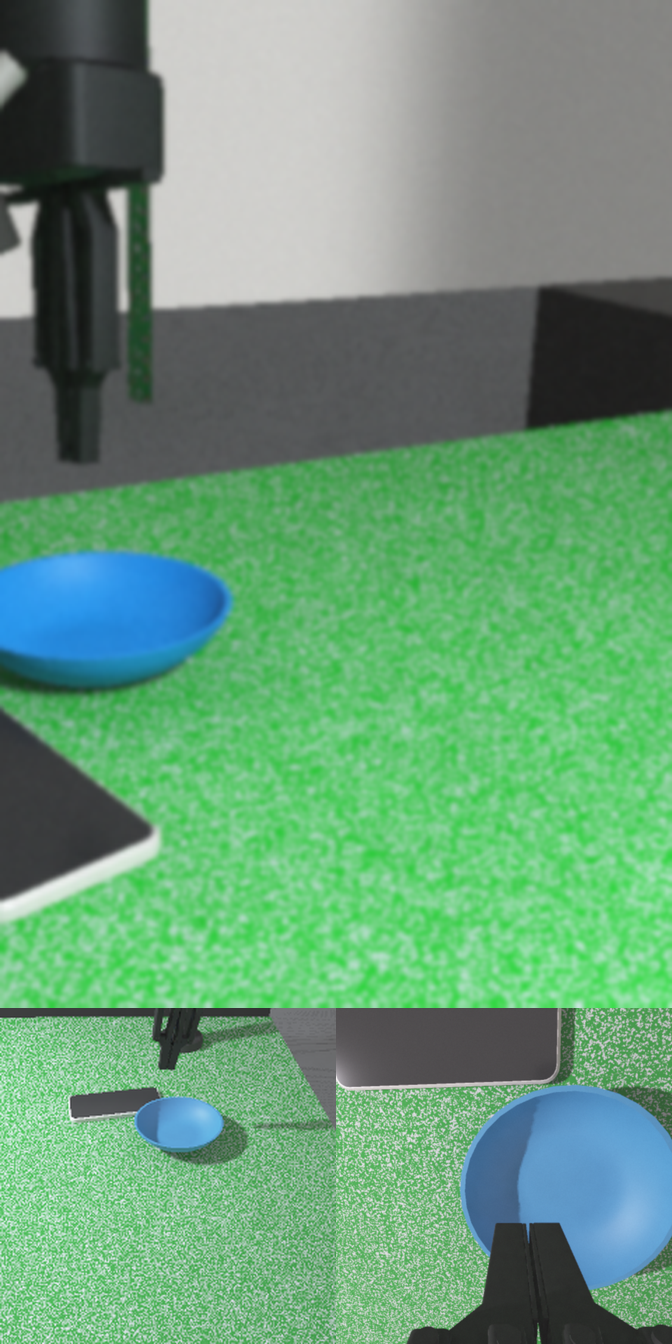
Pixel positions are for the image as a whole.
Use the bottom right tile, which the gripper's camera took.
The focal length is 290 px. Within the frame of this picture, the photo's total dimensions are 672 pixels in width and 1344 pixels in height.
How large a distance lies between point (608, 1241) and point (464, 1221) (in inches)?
4.06

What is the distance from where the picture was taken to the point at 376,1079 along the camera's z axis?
187 millimetres

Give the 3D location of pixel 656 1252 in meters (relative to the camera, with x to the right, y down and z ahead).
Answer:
(0.090, 0.045, 0.167)

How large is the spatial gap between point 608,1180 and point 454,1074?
0.119 m

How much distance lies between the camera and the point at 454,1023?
0.169 metres

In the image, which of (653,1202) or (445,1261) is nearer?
(653,1202)

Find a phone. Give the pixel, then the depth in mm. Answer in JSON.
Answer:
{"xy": [442, 1047], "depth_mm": 174}

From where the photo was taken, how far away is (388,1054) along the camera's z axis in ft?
0.593

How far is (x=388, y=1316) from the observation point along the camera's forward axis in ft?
0.851

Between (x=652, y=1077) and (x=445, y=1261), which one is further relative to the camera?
(x=445, y=1261)

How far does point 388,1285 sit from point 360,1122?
0.457 feet

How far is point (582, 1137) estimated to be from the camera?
180 millimetres

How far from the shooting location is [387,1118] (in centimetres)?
20.3

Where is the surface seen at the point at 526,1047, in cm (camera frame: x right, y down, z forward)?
(1.3, -7.5, 16.6)

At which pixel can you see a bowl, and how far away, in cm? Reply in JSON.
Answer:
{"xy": [577, 1177], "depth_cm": 18.8}

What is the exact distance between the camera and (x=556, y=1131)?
180 mm

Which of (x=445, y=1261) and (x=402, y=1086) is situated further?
(x=445, y=1261)

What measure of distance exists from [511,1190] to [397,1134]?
91mm

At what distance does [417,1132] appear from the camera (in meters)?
0.202
